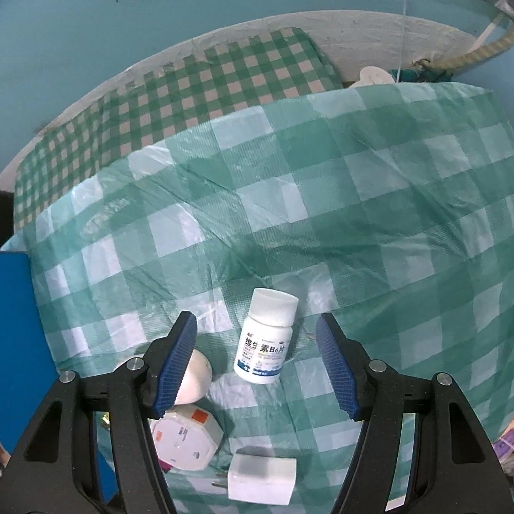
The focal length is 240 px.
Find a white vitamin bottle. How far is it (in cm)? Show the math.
Pixel: (265, 336)
Edges: (241, 330), (289, 343)
Apparent size = sqrt((289 - 241)**2 + (343 - 330)**2) = 50 px
Actual size ~ 2.6 cm
Depth = focal length * actual size / apparent size = 240 * 2.6 / 50 = 12.5 cm
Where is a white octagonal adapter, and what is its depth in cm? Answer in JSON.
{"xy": [184, 439], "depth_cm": 13.3}
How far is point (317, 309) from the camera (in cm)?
14.0
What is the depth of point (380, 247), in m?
0.134
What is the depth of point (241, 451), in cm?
14.9
